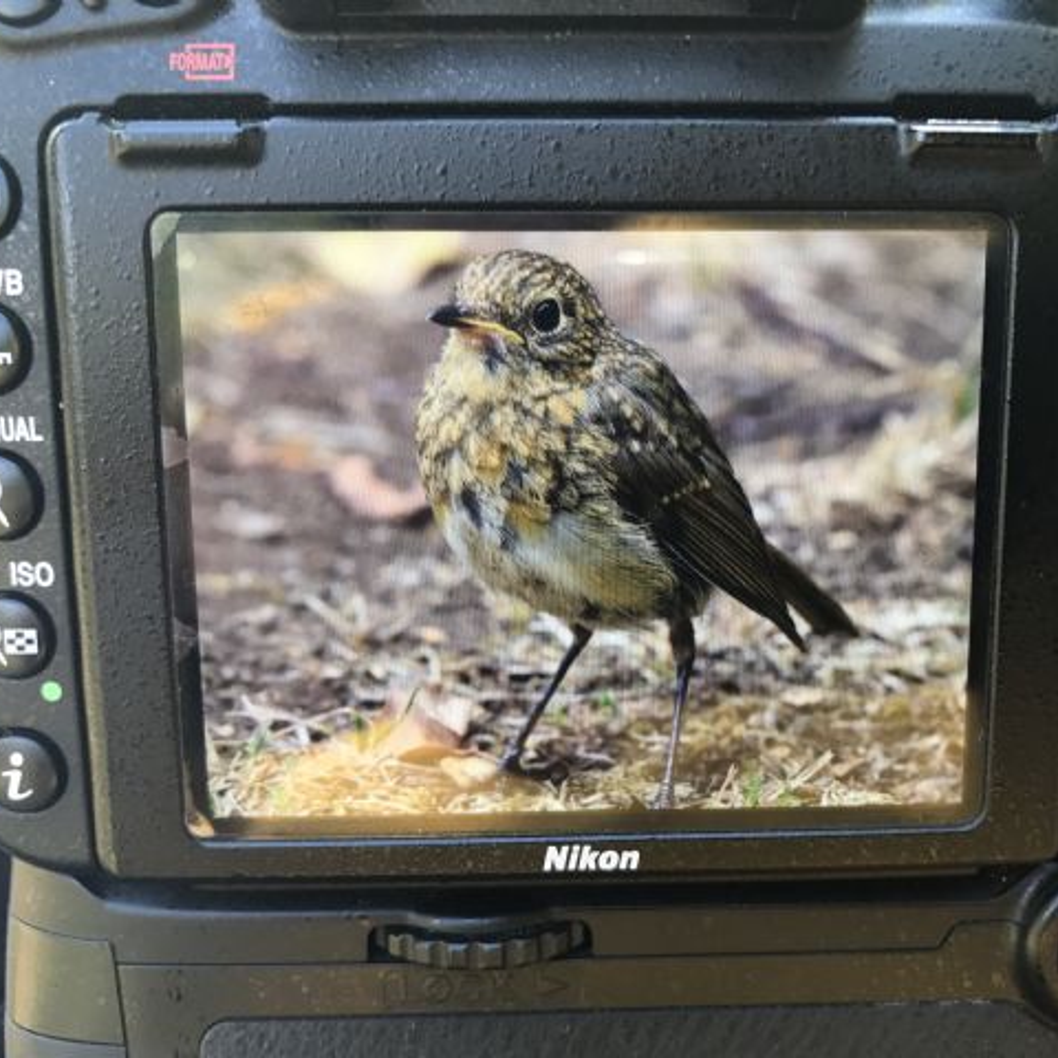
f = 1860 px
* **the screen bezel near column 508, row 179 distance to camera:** 14.6 centimeters
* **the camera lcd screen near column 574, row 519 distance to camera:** 15.6 centimeters
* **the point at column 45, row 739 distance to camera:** 15.2 centimeters
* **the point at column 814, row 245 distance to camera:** 14.8 centimeters
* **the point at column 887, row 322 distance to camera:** 14.9 centimeters
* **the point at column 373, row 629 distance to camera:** 15.2 centimeters
